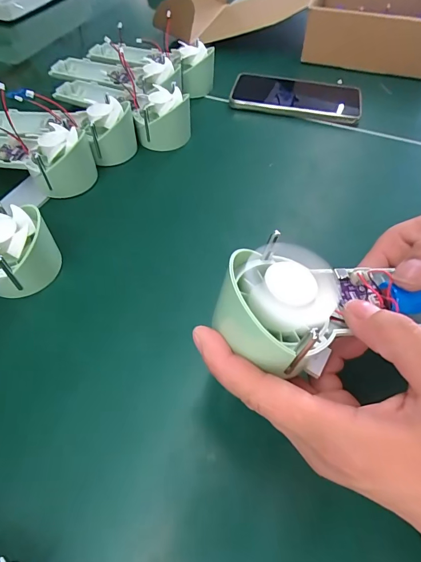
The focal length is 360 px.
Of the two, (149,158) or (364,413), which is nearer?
(364,413)

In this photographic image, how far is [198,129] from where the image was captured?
0.430 meters

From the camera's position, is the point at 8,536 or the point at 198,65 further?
the point at 198,65

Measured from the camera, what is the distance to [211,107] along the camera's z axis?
18.87 inches

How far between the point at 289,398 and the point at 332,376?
6.1 cm

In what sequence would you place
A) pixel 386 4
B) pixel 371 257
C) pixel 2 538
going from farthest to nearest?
pixel 386 4 > pixel 371 257 > pixel 2 538

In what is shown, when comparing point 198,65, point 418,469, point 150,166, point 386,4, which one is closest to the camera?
point 418,469

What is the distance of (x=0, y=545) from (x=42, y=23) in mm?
819

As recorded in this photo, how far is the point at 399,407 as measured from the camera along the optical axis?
15.9 cm

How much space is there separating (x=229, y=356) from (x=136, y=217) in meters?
0.222

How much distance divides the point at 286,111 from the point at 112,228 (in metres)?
0.273

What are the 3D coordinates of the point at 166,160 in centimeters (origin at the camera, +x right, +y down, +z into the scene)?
(-5.0, -13.6, 40.6)

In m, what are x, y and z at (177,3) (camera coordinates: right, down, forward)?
(-0.048, -0.403, 0.523)

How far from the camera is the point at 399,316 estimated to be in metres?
0.166

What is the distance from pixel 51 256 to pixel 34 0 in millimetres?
666

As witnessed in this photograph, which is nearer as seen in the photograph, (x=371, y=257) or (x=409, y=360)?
(x=409, y=360)

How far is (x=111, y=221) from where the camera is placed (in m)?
0.346

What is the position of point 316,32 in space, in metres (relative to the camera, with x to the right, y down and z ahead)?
(0.148, -0.346, 0.502)

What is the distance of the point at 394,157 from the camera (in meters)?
0.423

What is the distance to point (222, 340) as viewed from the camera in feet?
0.604

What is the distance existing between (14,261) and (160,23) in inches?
20.20

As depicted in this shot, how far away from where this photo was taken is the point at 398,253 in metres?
0.236

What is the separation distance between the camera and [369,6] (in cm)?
60.2
